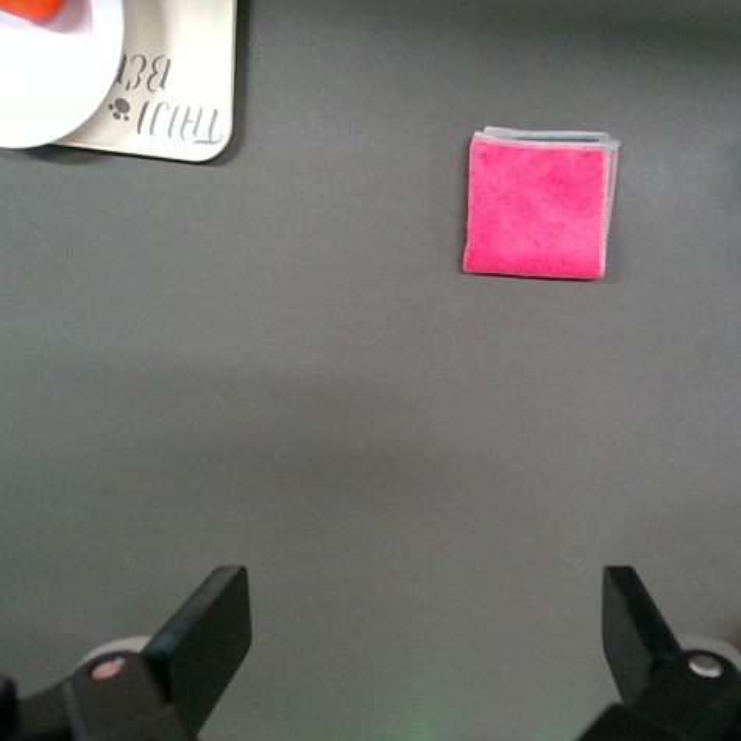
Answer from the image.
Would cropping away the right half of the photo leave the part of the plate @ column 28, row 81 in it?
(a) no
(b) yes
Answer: b
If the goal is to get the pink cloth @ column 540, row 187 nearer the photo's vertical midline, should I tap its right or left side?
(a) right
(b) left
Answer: a
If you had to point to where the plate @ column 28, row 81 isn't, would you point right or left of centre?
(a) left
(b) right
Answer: b
